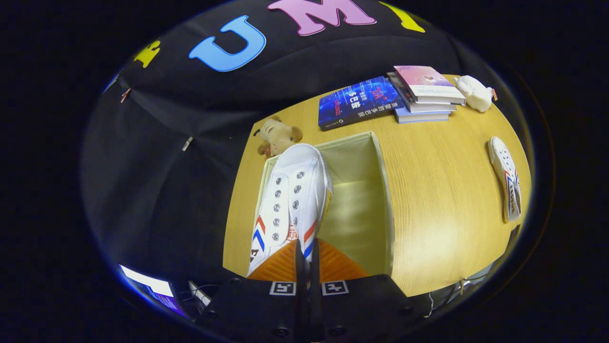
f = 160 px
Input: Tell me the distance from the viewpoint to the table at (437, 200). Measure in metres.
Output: 0.240 m
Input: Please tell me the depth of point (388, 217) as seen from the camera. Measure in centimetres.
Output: 14.7 cm
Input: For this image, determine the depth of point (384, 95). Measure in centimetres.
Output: 34.2 cm
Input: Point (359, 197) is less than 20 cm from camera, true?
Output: no
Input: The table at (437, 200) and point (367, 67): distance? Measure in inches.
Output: 26.1 in
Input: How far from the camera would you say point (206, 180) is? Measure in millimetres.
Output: 816 mm
